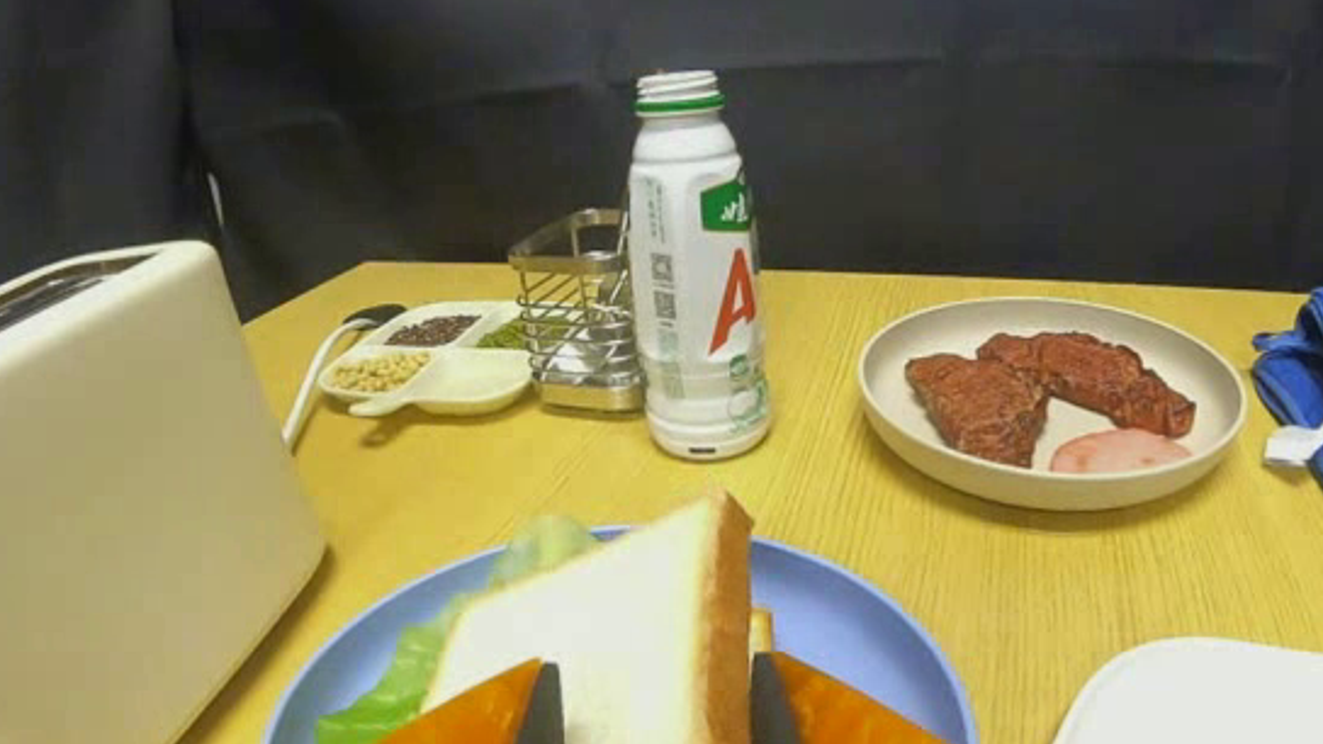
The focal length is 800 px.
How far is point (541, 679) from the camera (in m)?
0.132
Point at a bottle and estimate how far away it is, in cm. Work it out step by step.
Position in the image: (689, 232)
Opposite edges: (630, 272), (756, 258)
Apparent size = sqrt((756 - 630)^2 + (272 - 258)^2) = 127 px
Physical size ≈ 5.6 cm
Depth = focal length * physical size / apparent size = 800 * 5.6 / 127 = 35.3 cm
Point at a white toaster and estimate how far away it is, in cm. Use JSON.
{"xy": [8, 506], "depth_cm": 15.9}
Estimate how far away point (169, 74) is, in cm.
89.7
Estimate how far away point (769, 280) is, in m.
0.675
